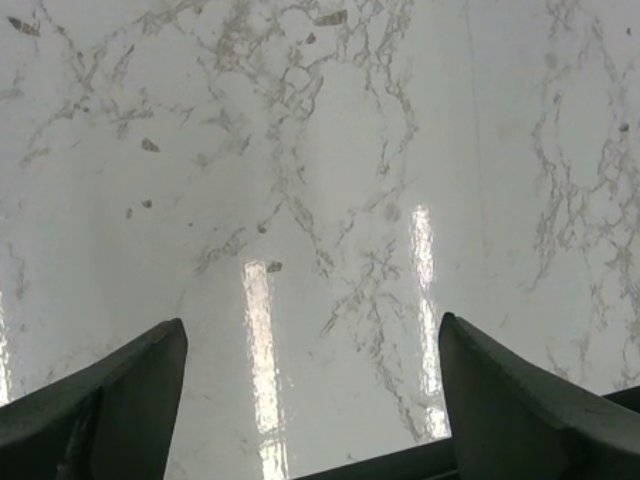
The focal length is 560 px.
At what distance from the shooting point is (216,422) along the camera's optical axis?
1.105 ft

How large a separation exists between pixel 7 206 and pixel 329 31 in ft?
0.73

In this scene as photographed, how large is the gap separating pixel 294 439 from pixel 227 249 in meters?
0.13

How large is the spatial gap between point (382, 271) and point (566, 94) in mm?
223

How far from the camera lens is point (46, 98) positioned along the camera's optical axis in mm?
303

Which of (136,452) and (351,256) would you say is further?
(351,256)

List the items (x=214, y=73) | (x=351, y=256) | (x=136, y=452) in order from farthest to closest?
(x=351, y=256), (x=214, y=73), (x=136, y=452)

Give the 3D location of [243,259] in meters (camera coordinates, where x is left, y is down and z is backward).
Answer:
(0.048, 0.012, -0.345)

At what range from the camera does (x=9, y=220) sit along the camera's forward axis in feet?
0.96

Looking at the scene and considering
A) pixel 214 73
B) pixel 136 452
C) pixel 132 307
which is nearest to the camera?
pixel 136 452

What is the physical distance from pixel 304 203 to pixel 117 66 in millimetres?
137

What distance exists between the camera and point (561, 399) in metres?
0.09

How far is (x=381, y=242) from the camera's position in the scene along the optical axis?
385 millimetres

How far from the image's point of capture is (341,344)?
1.220ft

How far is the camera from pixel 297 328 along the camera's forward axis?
0.36 meters

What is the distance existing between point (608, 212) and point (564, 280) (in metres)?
0.08

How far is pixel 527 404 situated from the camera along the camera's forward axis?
0.09m

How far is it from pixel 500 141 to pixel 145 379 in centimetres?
37.4

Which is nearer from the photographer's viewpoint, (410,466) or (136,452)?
(136,452)

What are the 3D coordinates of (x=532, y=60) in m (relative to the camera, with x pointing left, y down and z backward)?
(-0.168, -0.141, -0.443)

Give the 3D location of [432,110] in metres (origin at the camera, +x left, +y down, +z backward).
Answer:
(-0.080, -0.093, -0.403)

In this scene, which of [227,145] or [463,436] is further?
[227,145]

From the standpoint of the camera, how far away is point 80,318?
0.31 m
